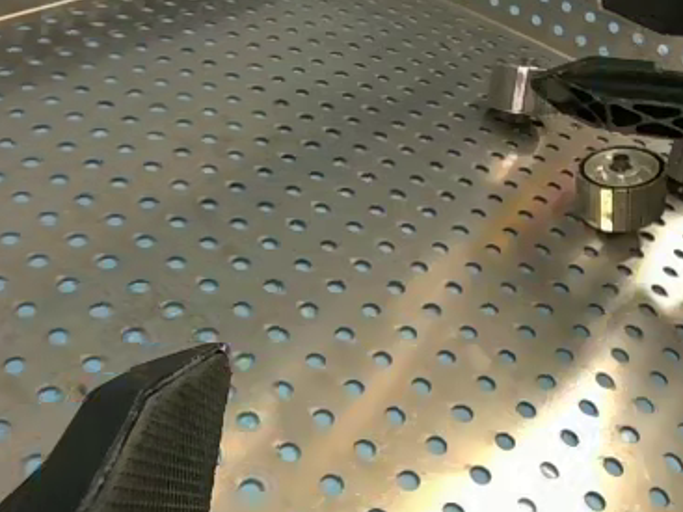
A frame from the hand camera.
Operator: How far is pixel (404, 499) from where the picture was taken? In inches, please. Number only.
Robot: 7.7
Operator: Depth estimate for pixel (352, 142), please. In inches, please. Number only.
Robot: 12.6
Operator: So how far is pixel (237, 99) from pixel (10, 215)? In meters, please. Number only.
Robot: 0.115
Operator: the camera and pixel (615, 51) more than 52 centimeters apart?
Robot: no
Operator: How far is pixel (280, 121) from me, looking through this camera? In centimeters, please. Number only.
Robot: 32.2
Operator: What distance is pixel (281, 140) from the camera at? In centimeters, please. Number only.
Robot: 31.3
